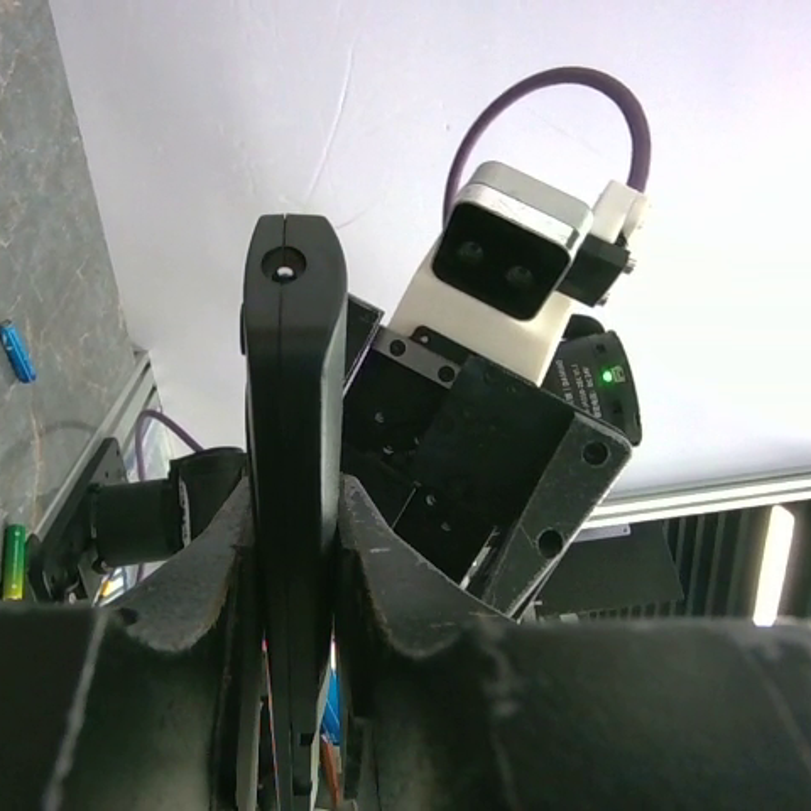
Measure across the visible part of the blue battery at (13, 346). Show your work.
Actual size ≈ 4.3 cm
Endpoints: (3, 321), (30, 383)
Size in the image = √((30 − 3)² + (383 − 321)²) = 68 px
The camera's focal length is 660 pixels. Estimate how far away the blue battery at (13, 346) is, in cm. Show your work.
Distance = focal length × actual size ÷ size in the image = 660 × 4.3 ÷ 68 = 41.7 cm
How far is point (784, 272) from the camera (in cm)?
76.5
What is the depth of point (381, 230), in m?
0.731
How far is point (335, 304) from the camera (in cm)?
8.2
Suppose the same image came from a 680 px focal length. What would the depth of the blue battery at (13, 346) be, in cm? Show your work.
Distance = focal length × actual size ÷ size in the image = 680 × 4.3 ÷ 68 = 43.0 cm
